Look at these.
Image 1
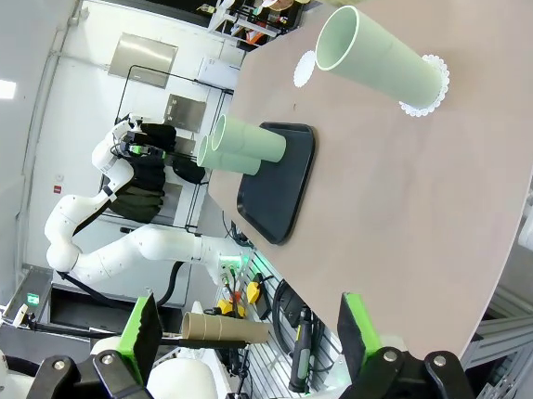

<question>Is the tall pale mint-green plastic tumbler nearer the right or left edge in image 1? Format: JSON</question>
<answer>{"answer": "right"}</answer>
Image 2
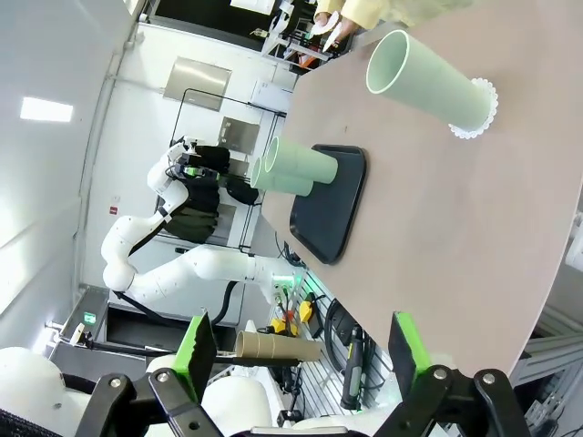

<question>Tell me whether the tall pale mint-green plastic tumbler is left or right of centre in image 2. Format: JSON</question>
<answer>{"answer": "right"}</answer>
